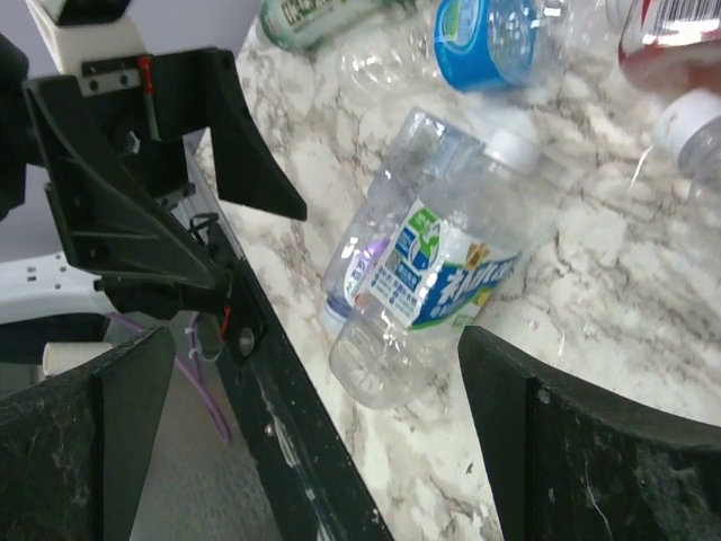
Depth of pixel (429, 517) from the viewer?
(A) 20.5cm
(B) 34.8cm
(B)

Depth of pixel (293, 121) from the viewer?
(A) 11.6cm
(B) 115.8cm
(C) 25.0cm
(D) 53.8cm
(D)

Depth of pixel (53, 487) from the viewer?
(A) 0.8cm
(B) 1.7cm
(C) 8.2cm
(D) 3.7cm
(C)

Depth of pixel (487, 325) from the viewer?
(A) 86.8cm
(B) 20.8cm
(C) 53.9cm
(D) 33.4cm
(D)

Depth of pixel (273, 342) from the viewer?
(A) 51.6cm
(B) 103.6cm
(A)

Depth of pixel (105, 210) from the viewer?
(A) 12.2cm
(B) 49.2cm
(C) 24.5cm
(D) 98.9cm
(C)

